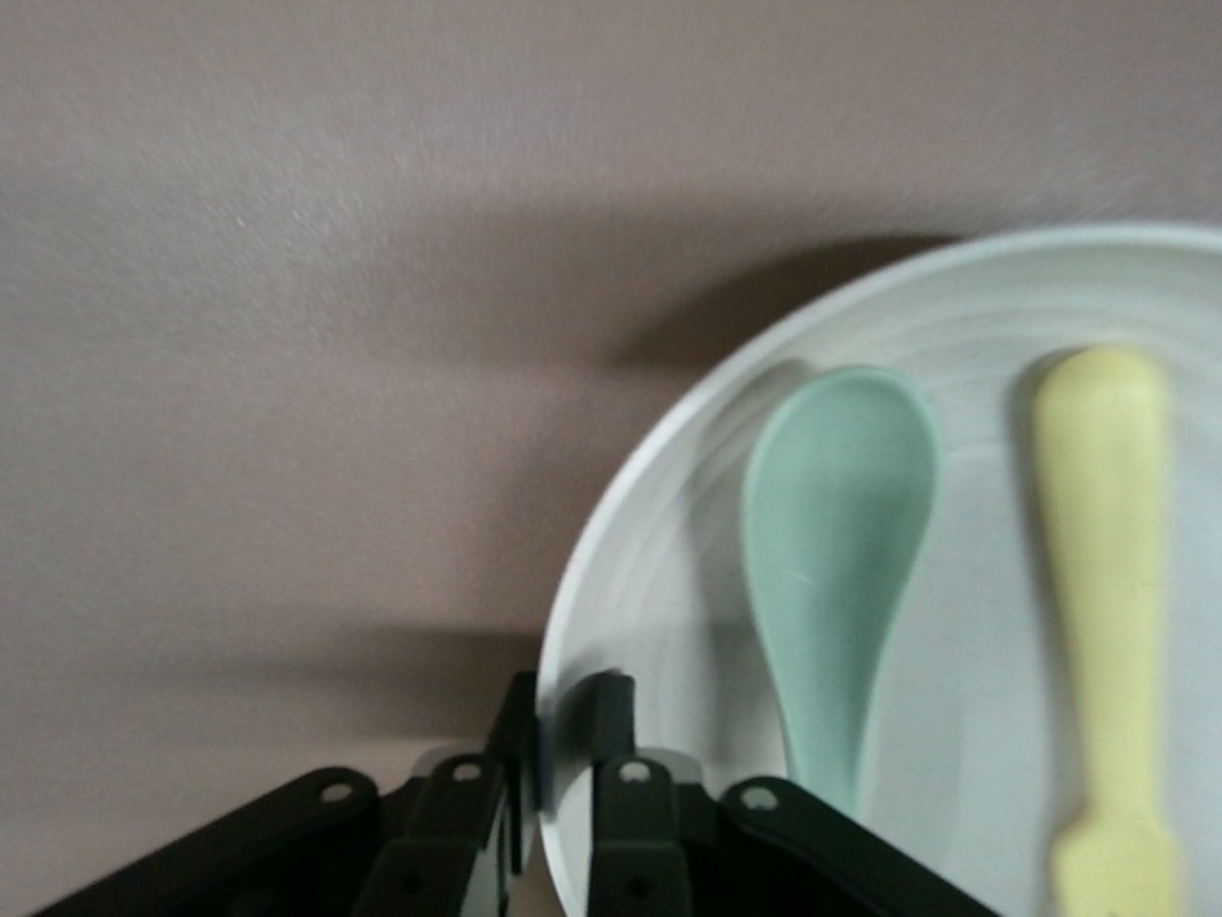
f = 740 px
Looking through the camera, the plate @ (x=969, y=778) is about 7 in away.
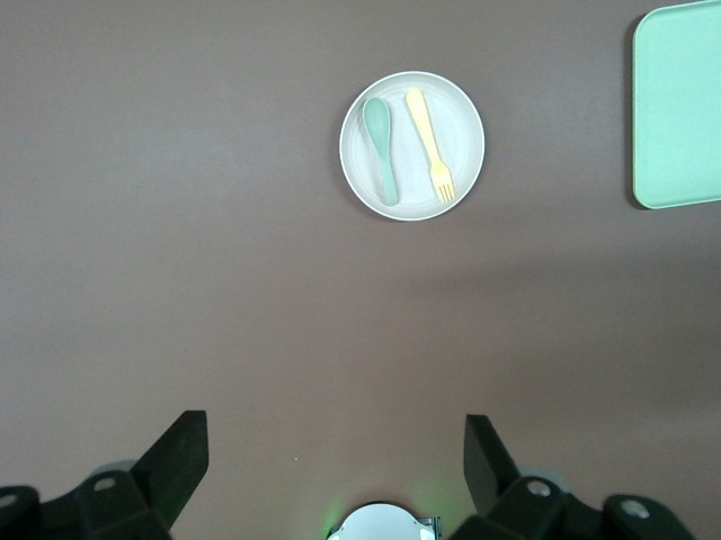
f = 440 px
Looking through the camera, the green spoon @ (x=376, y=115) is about 24 in away.
